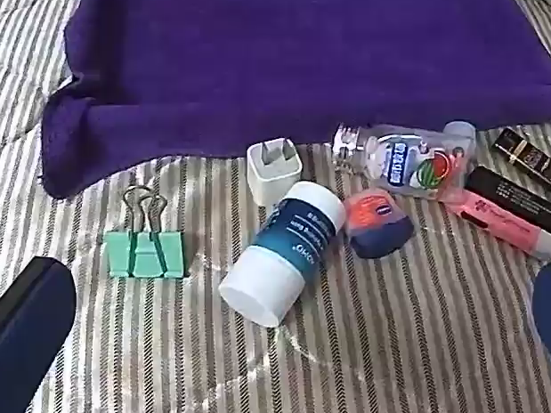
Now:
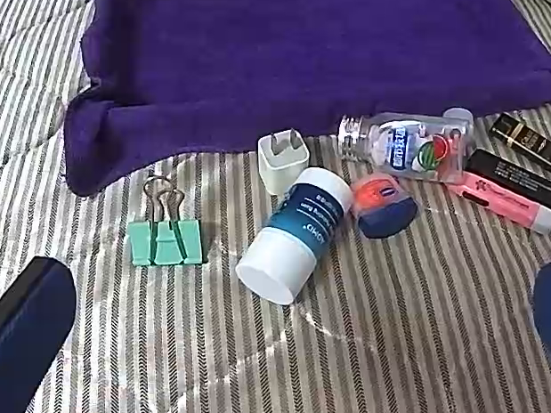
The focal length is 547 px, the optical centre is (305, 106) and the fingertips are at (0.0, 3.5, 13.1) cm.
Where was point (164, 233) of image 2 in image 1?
[144, 244]
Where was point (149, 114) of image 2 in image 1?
[132, 113]
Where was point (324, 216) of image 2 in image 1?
[315, 236]
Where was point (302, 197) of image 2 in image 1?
[292, 214]
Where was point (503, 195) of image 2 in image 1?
[503, 217]
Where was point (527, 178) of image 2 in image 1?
[528, 200]
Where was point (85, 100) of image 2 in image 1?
[66, 95]
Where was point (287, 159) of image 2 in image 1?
[277, 170]
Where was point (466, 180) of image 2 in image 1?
[466, 199]
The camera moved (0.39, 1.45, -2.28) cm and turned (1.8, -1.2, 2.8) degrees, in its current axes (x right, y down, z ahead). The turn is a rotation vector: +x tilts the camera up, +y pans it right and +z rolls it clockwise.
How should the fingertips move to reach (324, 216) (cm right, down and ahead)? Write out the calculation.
Match in image 1: (315, 236)
Lens distortion: small
Without the rotation = (315, 236) rotated by (-1.8, 1.2, -2.8) degrees = (333, 253)
Parallax in y = 253 - 216 = 37 px
Pixels from centre = 253 - 106 = 147 px
Depth = (focal length · move down - pixels from centre · move ahead) / parallax = (547 · 1.45 - 147 · (-2.28)) / 37 = (793.15 - (-335.16)) / 37 = 1128.31 / 37 = 30.5 cm
Right of the camera ≈ 1.1 cm
Down from the camera ≈ 6.3 cm
From the fingertips = (right, down, depth) - fingertips = (1.1, 6.3, 30.5) - (0.0, 3.5, 13.1) = (1.1, 2.8, 17.4) cm
If I closed now, would that point be between the fingertips? no
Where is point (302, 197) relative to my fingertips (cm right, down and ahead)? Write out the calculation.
Match in image 1: (292, 214)
Lens distortion: small
Without the rotation = (292, 214) rotated by (-1.8, 1.2, -2.8) degrees = (309, 232)
Parallax in y = 232 - 197 = 35 px
Pixels from centre = 232 - 106 = 126 px
Depth = (focal length · move down - pixels from centre · move ahead) / parallax = (547 · 1.45 - 126 · (-2.28)) / 35 = (793.15 - (-287.28)) / 35 = 1080.43 / 35 = 30.9 cm
Right of the camera = (x - centre x) · depth / focal length = (302 - 305) · 30.9 / 547 = -0.2 cm
Down from the camera = (y - centre y) · depth / focal length = (197 - 106) · 30.9 / 547 = 5.1 cm
From the fingertips = (right, down, depth) - fingertips = (-0.2, 5.1, 30.9) - (0.0, 3.5, 13.1) = (-0.2, 1.6, 17.8) cm
If I closed now, would that point be between the fingertips? no
